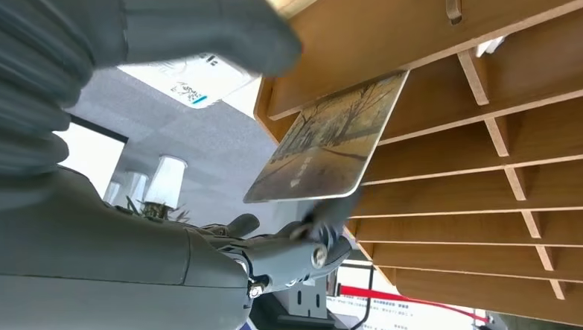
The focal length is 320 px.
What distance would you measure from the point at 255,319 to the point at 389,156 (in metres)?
1.028

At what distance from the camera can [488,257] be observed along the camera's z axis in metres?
0.181

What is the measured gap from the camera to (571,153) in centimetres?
11.3

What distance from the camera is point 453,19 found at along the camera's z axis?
0.110 meters

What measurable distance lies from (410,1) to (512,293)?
6.85 inches

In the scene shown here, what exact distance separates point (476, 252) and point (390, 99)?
126 millimetres

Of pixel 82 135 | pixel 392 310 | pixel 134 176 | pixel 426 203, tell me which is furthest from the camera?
pixel 392 310

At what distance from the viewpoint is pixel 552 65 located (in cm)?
10.7

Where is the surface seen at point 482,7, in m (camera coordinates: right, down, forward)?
(0.062, -0.051, 0.104)

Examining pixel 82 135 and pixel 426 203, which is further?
pixel 82 135

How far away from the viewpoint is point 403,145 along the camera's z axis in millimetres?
162

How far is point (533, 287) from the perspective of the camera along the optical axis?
0.605ft

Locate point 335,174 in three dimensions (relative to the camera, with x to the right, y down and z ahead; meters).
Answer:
(0.013, 0.003, 0.099)

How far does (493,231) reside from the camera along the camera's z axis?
163 mm

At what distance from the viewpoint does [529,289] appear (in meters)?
0.185

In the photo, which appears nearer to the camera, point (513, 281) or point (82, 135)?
point (513, 281)

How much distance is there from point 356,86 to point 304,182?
54 millimetres

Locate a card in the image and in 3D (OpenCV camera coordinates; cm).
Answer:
[325, 141], at (1.2, -0.8, 11.8)
